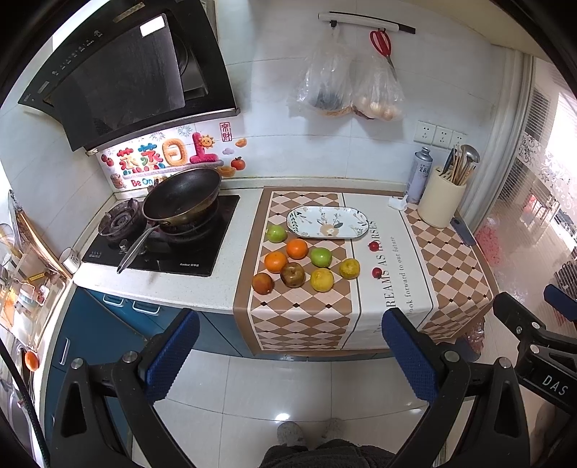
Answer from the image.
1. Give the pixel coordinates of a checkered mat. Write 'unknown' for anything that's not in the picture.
column 299, row 316
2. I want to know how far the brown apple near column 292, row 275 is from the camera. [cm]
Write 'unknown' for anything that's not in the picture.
56.0 centimeters
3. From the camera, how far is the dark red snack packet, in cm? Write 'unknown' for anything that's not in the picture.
unknown
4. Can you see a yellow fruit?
yep
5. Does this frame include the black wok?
yep
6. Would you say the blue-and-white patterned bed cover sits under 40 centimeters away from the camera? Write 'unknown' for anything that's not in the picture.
unknown
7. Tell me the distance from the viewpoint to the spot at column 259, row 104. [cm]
67.1 centimeters
